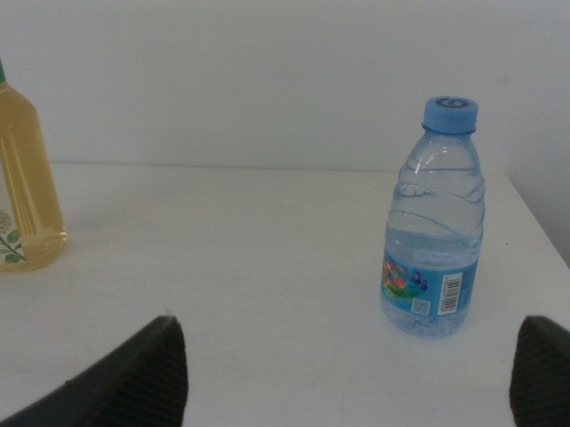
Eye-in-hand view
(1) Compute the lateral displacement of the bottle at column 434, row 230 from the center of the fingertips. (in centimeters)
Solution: 6.5 cm right
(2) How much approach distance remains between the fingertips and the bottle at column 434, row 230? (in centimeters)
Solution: 21.6 cm
